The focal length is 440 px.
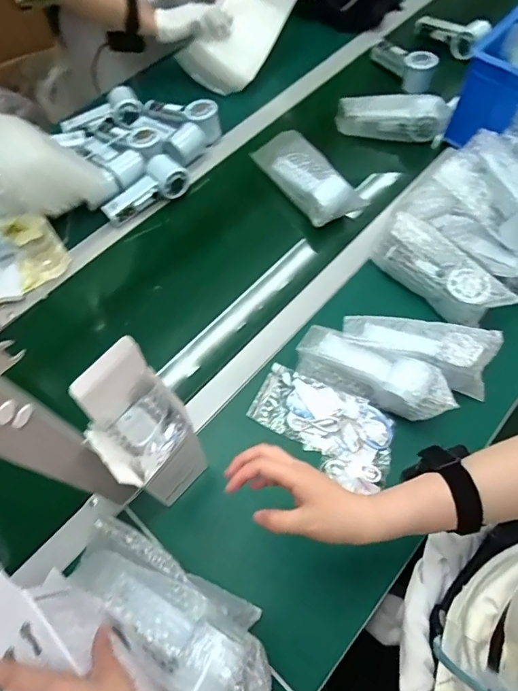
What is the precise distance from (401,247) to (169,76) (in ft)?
2.066

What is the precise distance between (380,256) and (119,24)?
26.51 inches

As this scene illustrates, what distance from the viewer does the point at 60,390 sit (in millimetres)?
874

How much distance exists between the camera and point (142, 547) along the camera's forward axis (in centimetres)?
47.9

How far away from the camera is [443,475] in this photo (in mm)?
382

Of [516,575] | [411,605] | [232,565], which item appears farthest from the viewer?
[232,565]

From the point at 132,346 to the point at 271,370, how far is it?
0.894ft

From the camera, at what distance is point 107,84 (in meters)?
0.930

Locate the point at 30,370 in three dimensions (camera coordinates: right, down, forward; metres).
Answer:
(-0.432, 0.047, 0.825)

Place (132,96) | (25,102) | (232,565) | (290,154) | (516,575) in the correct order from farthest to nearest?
(25,102) > (132,96) > (290,154) > (232,565) > (516,575)

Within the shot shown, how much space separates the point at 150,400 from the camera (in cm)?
41.9

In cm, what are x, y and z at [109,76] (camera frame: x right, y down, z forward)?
(-31.5, -56.7, 91.9)

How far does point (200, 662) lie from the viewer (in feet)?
1.219

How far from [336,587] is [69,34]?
1.125m

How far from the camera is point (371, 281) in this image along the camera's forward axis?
70.2 cm

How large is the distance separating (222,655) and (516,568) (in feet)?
0.854

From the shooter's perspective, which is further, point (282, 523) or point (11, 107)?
point (11, 107)

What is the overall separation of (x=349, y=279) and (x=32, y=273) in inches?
19.84

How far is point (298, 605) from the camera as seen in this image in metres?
0.518

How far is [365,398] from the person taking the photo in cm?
59.3

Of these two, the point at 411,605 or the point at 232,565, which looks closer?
the point at 411,605

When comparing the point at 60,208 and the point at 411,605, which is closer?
the point at 411,605

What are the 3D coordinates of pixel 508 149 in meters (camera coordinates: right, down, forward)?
(0.389, -0.304, 0.677)
